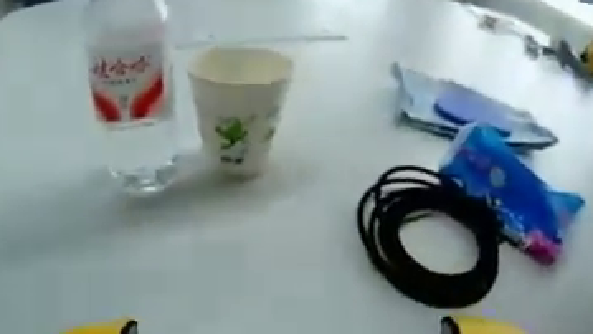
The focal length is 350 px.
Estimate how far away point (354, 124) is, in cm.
34.3
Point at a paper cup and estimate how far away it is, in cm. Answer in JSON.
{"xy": [250, 118], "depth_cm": 22.9}
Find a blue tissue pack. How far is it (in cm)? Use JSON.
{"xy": [536, 212], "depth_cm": 23.6}
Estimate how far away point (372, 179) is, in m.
0.279
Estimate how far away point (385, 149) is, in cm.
31.4
